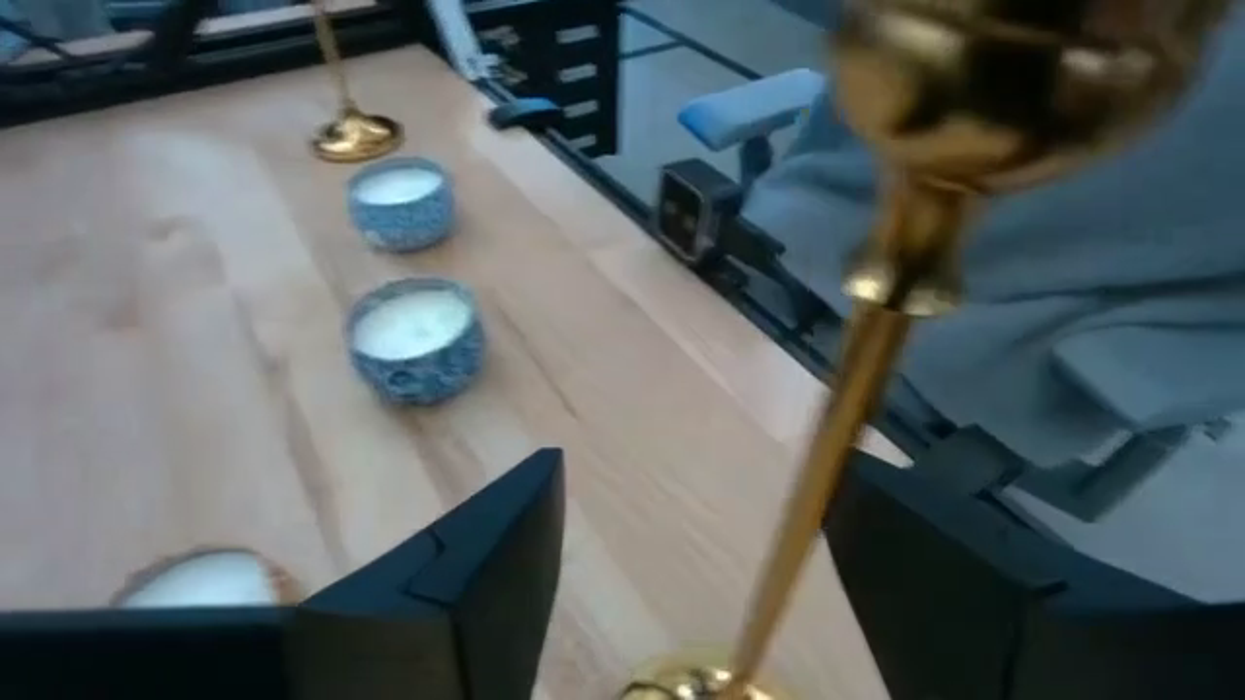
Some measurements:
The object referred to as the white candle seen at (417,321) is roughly 2.2 inches long.
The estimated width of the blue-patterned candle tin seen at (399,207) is 2.3 inches.
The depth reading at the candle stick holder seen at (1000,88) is 1.8 inches.
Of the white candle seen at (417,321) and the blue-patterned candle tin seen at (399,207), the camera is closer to the white candle.
